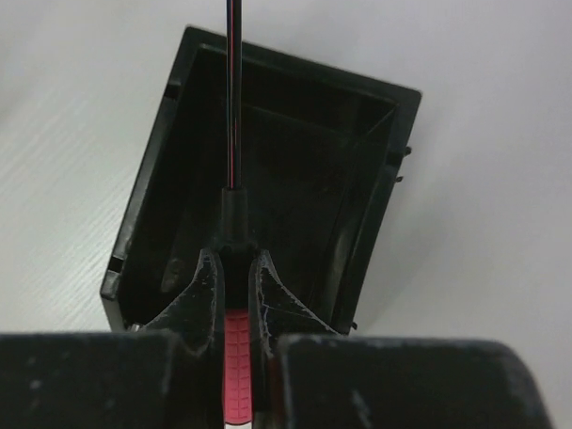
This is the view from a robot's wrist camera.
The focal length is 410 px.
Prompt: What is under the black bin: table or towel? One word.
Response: Table

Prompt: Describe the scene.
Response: A black, open rectangular bin sits tilted on a plain, light grey surface, and it looks empty. Dark gripper parts fill the bottom of the view, with a red ridged strip between them. A thin dark rod with a red line runs down from the top of the image in front of the bin.

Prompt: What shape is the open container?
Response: It is rectangular, with raised sides and an open top.

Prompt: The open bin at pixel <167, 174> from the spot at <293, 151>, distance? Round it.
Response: 0.09 metres

